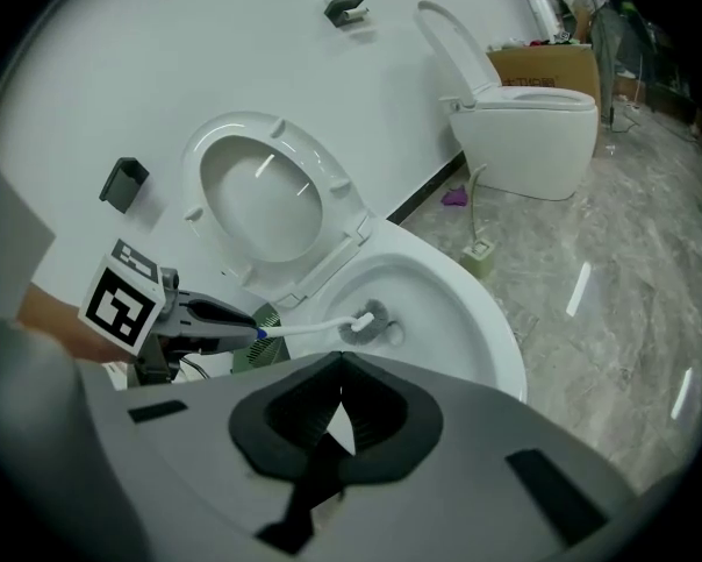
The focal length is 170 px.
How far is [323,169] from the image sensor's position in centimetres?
33.0

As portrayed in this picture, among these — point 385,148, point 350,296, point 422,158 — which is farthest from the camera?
point 422,158

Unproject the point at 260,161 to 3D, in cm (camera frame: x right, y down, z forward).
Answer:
(-20.2, -26.9, 31.8)

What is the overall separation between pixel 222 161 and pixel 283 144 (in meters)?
0.147

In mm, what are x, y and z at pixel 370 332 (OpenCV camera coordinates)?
(39, 103, 348)

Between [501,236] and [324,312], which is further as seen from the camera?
[501,236]

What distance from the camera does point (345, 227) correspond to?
1.339 ft

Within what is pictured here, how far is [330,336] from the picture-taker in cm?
43.3

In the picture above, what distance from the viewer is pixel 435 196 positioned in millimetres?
944

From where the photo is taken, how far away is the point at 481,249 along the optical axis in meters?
0.526

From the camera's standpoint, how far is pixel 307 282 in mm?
408

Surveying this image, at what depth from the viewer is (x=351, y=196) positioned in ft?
1.234

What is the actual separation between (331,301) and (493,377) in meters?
0.353

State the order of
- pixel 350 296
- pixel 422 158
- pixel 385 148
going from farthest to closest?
1. pixel 422 158
2. pixel 385 148
3. pixel 350 296

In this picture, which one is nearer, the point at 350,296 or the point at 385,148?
the point at 350,296

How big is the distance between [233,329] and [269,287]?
229mm

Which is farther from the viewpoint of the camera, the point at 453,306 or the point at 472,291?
the point at 453,306

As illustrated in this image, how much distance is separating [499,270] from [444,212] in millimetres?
447

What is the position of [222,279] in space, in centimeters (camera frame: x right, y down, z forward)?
(-59.2, 0.1, 70.2)

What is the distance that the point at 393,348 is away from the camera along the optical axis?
1.656ft

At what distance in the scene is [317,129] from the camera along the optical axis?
0.565m

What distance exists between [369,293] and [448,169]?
1.022 metres

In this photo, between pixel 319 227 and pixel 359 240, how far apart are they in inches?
3.97
